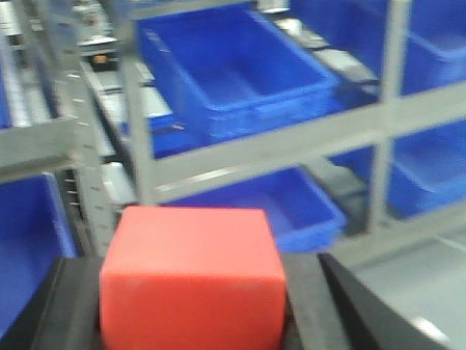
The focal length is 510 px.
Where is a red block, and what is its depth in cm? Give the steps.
Location: (193, 293)
Edges: (101, 312), (283, 312)
Apparent size = 283 - 101 = 182 px
Real size ≈ 3.2 cm
Depth = focal length · real size / apparent size = 510 · 3.2 / 182 = 9.0 cm
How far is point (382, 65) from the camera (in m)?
1.227
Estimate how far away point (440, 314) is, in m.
1.362
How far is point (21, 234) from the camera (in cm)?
142.5
